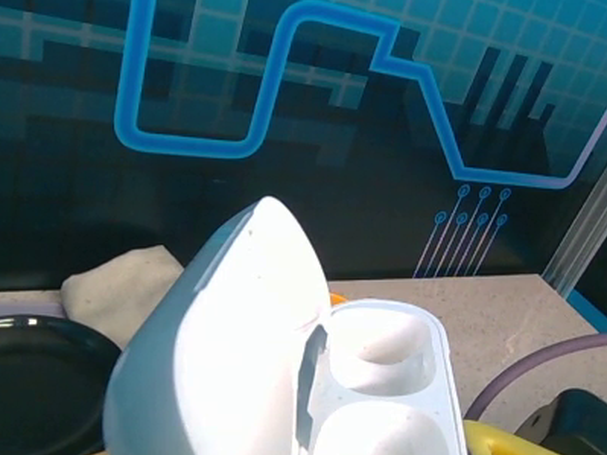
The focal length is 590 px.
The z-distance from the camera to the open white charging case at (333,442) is 0.070 m.
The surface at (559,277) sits 0.870 m from the camera.
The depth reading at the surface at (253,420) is 0.065 m.
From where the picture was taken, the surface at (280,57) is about 0.518 m away.
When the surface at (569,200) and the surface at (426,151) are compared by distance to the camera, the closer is the surface at (426,151).
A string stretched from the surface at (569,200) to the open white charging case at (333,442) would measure 0.832 m.
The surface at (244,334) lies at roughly 0.070 m from the camera.
